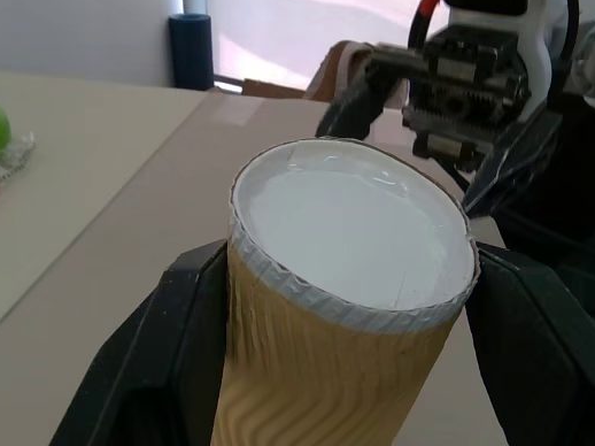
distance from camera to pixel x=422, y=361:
3.3 in.
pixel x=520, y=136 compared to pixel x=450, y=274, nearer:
Pixel x=450, y=274.
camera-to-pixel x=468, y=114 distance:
8.3 in.
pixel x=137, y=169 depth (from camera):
20.6 in.
